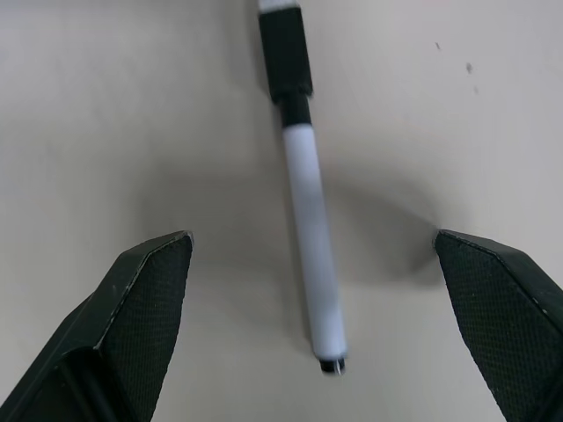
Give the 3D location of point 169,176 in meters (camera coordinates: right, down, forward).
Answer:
(-0.035, -0.011, 0.108)

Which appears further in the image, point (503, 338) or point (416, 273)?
point (416, 273)

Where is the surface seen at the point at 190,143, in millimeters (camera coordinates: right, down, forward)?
(-29, -22, 108)

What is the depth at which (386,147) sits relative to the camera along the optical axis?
10.4 cm

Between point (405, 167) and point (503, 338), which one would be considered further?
point (405, 167)

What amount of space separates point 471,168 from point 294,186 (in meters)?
0.053

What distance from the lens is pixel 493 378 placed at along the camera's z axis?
0.074 m

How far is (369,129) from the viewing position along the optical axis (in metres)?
0.104

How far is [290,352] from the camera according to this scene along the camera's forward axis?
0.348ft

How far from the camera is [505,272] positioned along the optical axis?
69 mm

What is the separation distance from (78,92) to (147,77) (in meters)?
0.024

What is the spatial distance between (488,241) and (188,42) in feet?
0.335

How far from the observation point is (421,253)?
0.338ft

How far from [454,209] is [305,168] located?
0.046 meters

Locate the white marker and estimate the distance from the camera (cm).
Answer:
(307, 198), 10.4 cm

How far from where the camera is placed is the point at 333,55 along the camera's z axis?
0.340ft

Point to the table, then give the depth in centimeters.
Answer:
(106,115), 11.1 centimeters

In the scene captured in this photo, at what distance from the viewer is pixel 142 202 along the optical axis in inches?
4.29
